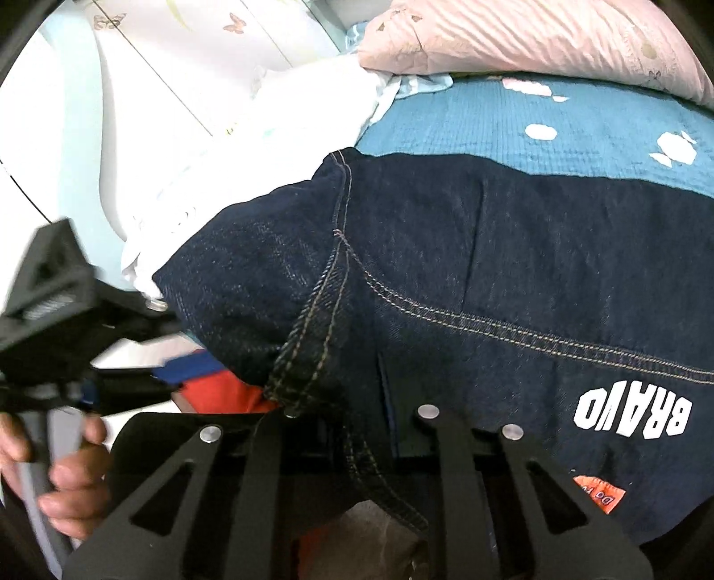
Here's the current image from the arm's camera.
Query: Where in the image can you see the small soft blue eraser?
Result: I don't see a small soft blue eraser.
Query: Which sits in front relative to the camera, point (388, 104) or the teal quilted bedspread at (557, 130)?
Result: From the camera's viewpoint, the closer of point (388, 104) and the teal quilted bedspread at (557, 130) is the teal quilted bedspread at (557, 130).
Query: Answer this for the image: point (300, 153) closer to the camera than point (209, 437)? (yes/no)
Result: No.
